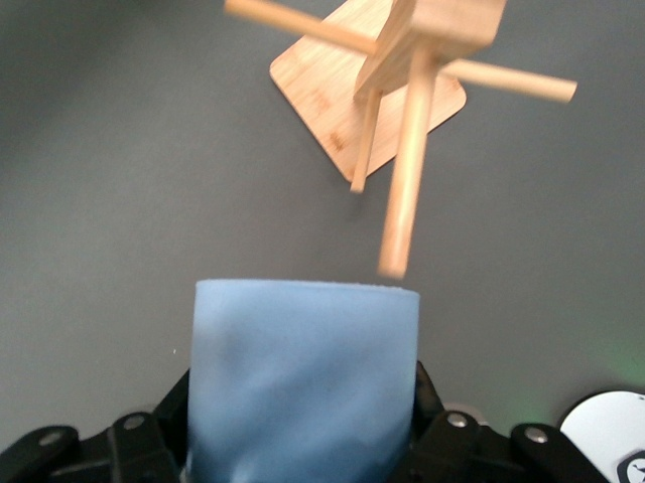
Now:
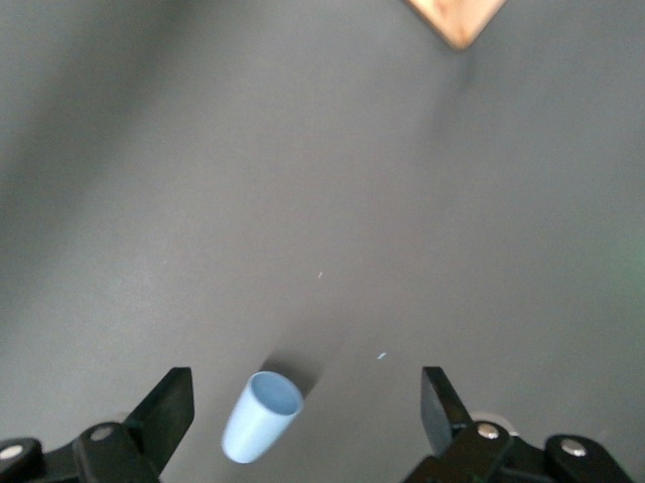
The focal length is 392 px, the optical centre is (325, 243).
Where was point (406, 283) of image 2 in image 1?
hidden
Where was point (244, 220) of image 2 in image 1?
[112, 283]
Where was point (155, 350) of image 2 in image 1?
[10, 375]
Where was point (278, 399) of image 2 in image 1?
hidden
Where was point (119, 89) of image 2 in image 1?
[6, 131]
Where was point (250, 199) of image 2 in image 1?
[121, 265]
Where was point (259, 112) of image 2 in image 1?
[142, 187]
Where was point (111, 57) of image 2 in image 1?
[1, 99]
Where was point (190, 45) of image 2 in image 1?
[84, 107]
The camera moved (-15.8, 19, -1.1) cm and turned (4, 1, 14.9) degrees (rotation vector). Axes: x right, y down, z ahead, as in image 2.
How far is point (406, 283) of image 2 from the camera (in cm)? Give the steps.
Same point in image 1: hidden, so can't triangulate
Depth by eye ≈ 54.5 cm
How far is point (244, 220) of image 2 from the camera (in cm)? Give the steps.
Same point in image 1: (112, 283)
Lens distortion: small
Without the rotation = (112, 283) rotated by (-4, -1, -14.9) degrees = (121, 367)
Shift in y = 367 − 220 = 147 px
Pixels from centre = 367 − 243 = 124 px
Depth = (focal length × move down − pixels from centre × move ahead) / shift = (392 × 19 − 124 × (-1.1)) / 147 = (7448 − (-136.4)) / 147 = 7584.4 / 147 = 51.6 cm
